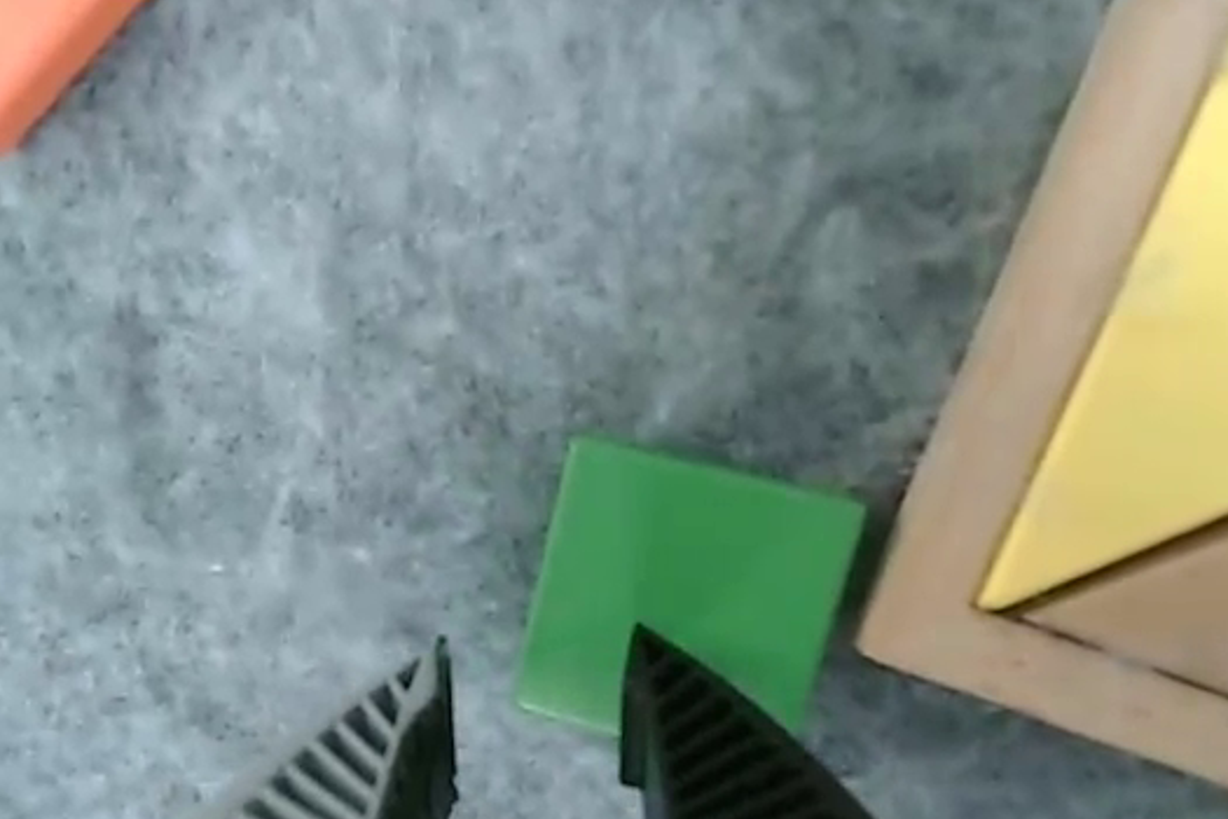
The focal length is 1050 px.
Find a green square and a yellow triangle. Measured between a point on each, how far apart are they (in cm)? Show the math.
Green square: at (730, 562), depth ≈ 12.5 cm
Yellow triangle: at (1182, 429), depth ≈ 11.7 cm
Difference in the image plane ≈ 5.1 cm
Depth difference = 12.5 − 11.7 = 0.8 cm
Total distance = √(difference in the image plane² + depth difference²) = √(5.1² + 0.8²) = 5.2 cm
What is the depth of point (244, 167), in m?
0.134
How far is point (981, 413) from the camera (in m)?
0.119
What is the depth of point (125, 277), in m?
0.138
